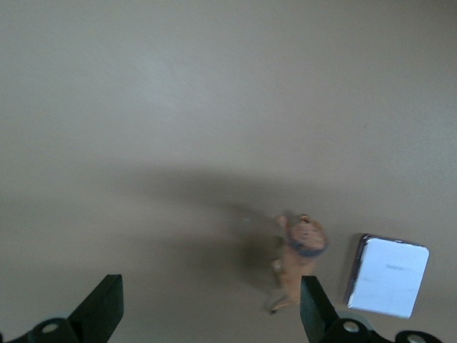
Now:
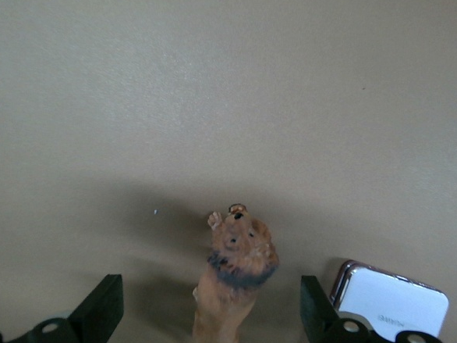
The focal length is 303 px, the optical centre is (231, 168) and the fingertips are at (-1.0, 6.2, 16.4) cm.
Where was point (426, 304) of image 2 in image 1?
[415, 255]
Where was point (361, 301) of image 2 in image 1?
[374, 258]
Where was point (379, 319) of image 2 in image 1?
[386, 267]
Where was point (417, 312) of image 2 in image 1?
[409, 260]
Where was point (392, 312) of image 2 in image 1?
[394, 262]
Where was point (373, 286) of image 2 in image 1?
[381, 248]
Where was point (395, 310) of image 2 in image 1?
[396, 260]
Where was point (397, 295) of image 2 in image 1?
[396, 252]
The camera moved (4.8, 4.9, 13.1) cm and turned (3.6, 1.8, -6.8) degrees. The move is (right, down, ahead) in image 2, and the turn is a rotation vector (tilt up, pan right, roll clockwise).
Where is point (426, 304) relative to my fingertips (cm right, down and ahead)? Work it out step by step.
In image 1: (415, 255)
Lens distortion: small
Corrected for the turn = (415, 255) rotated by (-3.6, -1.8, 6.8) degrees = (393, 295)
Disparity in x = 393 − 426 = -33 px
Pixels from centre = 393 − 231 = 162 px
Depth = (focal length × move right − pixels from centre × move ahead) ÷ disparity = (303 × 4.8 − 162 × 13.1) ÷ (-33) = (1454.4 − 2122.2) ÷ (-33) = -667.8 ÷ (-33) = 20.2 cm
Right of the camera ≈ 13.1 cm
Down from the camera ≈ 9.2 cm
From the fingertips = (right, down, depth) − fingertips = (13.1, 9.2, 20.2) − (-1.0, 6.2, 16.4) = (14.1, 3.0, 3.8) cm
Between the fingers? no
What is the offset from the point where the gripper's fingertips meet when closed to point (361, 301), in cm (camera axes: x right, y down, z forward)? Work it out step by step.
In image 1: (374, 258)
Lens distortion: small
Corrected for the turn = (374, 258) rotated by (-3.6, -1.8, 6.8) degrees = (353, 294)
Disparity in x = 353 − 361 = -8 px, too small to triangulate
Estimated depth ≈ 20.5 cm
Right of the camera = (x − centre x) × depth ÷ focal length = (361 − 231) × 20.5 ÷ 303 = 8.8 cm
Down from the camera = (y − centre y) × depth ÷ focal length = (301 − 168) × 20.5 ÷ 303 = 9.0 cm
From the fingertips = (right, down, depth) − fingertips = (8.8, 9.0, 20.5) − (-1.0, 6.2, 16.4) = (9.8, 2.8, 4.1) cm
Between the fingers? no
